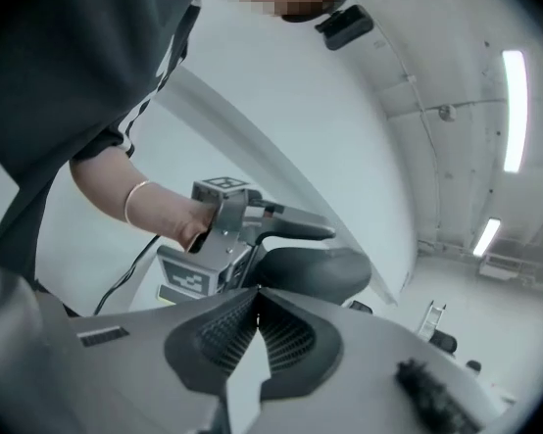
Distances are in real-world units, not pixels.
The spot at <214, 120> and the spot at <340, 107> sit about 95.4 cm from each other.
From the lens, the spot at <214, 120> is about 65.6 cm away.
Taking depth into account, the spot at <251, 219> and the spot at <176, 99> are 84.2 cm apart.
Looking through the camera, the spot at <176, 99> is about 54.4 cm away.
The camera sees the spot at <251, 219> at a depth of 17.3 cm.
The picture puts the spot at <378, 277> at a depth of 171.1 cm.
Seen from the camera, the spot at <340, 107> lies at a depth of 94.3 cm.
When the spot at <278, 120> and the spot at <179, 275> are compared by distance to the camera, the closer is the spot at <179, 275>.
